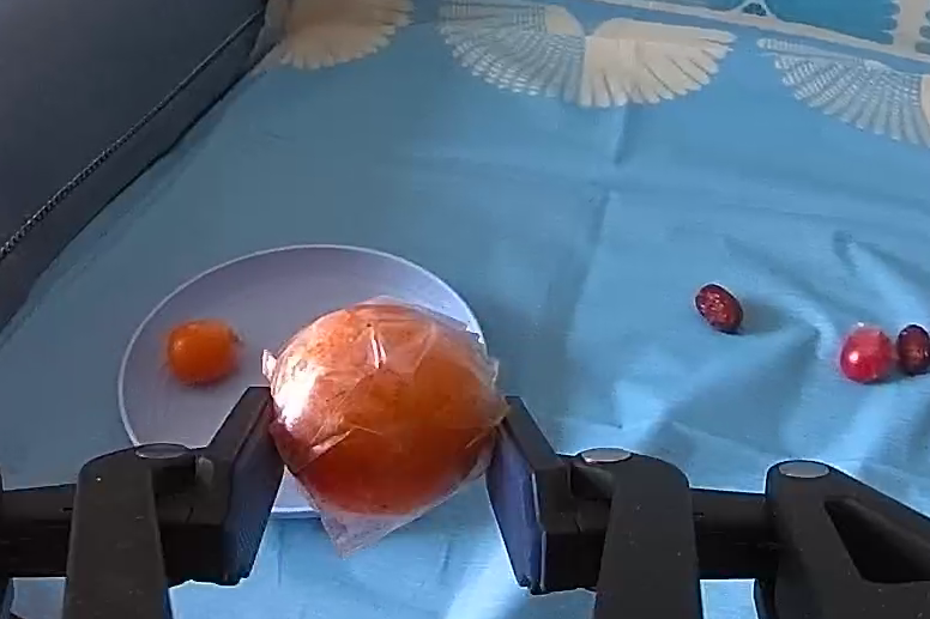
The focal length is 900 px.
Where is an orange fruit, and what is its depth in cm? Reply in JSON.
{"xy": [390, 408], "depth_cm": 11.9}
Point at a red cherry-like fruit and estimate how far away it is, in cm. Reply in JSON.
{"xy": [916, 344], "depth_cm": 42.6}
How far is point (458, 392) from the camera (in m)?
0.122
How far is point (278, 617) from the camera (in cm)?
36.1
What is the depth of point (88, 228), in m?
0.593
